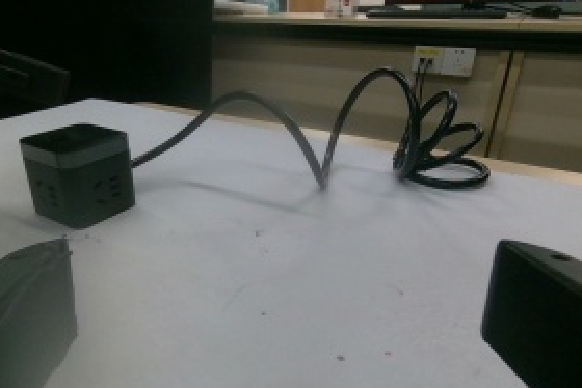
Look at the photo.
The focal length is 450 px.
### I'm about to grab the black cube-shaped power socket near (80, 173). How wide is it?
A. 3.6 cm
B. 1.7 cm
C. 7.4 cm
C

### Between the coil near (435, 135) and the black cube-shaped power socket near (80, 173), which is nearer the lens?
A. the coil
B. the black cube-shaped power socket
B

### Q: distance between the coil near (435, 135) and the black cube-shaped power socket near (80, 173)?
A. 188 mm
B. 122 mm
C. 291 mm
C

